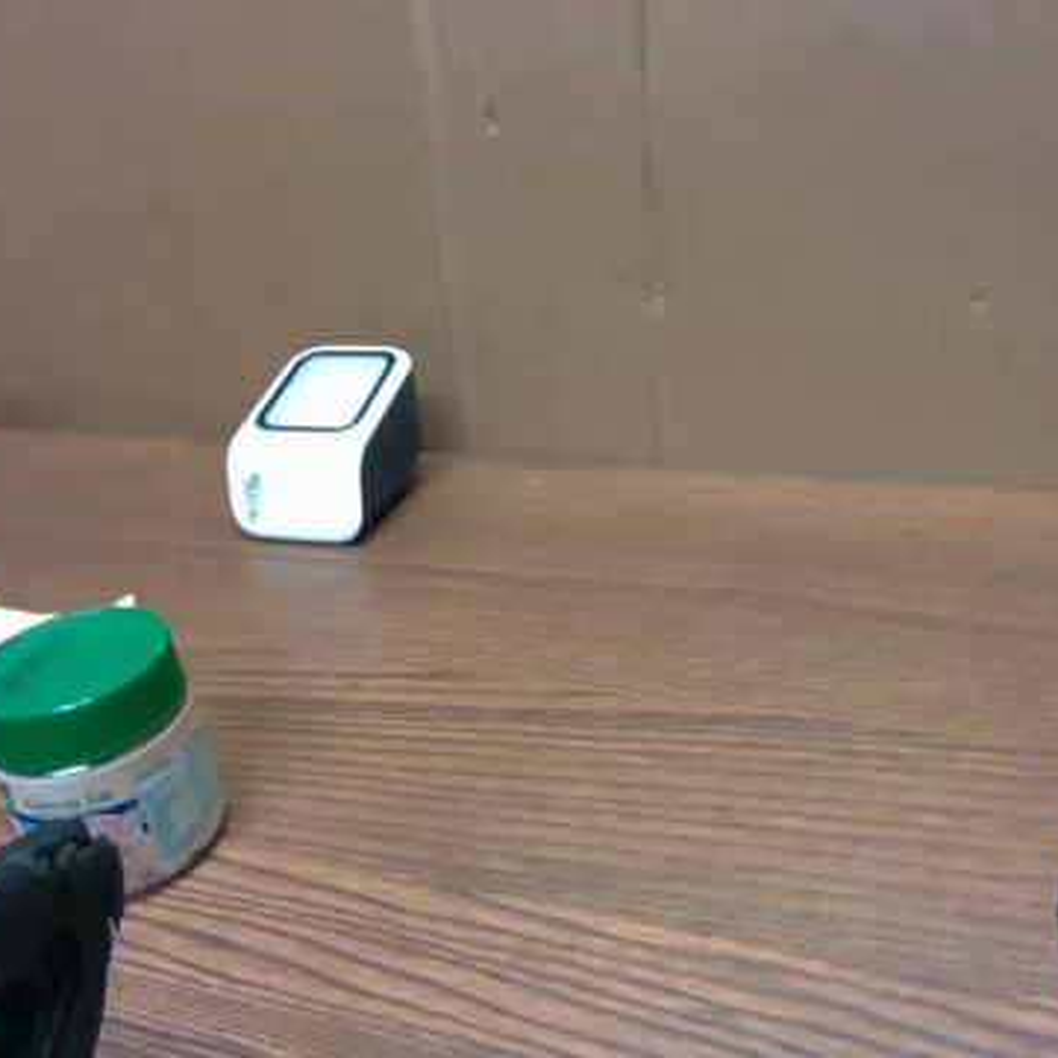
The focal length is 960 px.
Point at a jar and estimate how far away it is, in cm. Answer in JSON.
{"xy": [83, 718], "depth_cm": 29.9}
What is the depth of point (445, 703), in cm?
42.5
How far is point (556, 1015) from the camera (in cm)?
28.4
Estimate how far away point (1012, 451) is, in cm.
58.3
